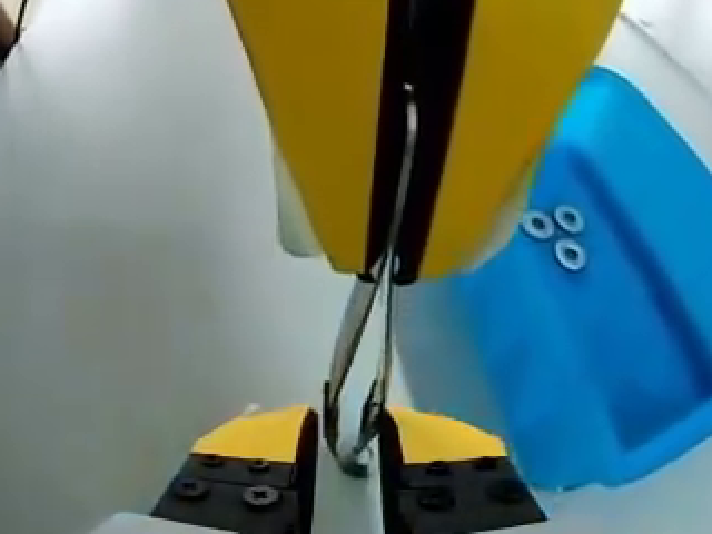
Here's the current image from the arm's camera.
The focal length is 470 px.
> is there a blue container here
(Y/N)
Y
